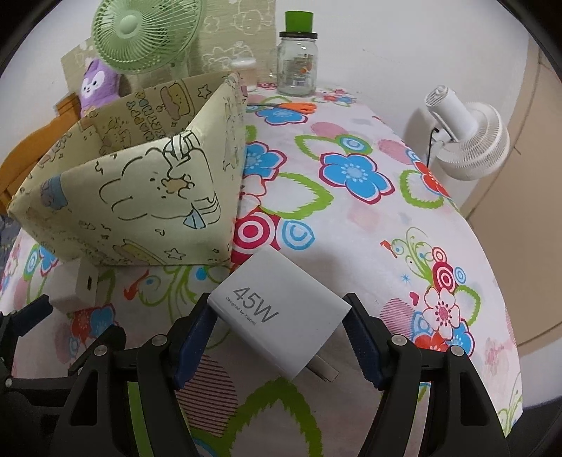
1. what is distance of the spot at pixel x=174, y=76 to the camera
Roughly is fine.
30 centimeters
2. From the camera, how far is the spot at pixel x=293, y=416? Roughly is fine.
9 centimeters
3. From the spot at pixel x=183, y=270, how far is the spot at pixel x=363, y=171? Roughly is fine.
20 centimeters
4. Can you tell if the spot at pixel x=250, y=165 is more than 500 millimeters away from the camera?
no
